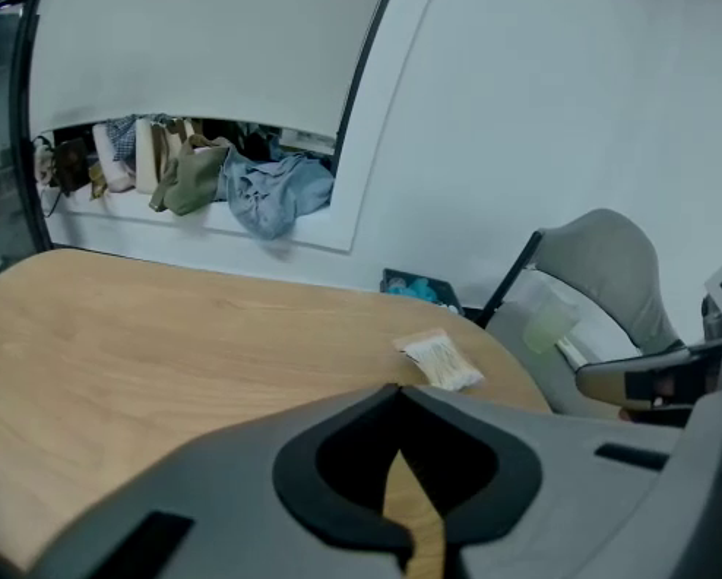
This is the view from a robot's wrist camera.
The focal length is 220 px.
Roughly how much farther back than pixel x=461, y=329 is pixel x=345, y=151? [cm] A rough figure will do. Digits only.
23
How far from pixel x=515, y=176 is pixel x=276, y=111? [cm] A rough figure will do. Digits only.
87
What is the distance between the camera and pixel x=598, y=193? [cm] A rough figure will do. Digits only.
61
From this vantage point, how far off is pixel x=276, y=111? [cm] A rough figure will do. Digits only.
63
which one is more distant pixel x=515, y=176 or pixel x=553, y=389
pixel x=515, y=176
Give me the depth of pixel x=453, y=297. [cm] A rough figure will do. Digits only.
72
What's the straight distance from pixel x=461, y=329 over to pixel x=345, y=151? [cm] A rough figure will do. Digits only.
56
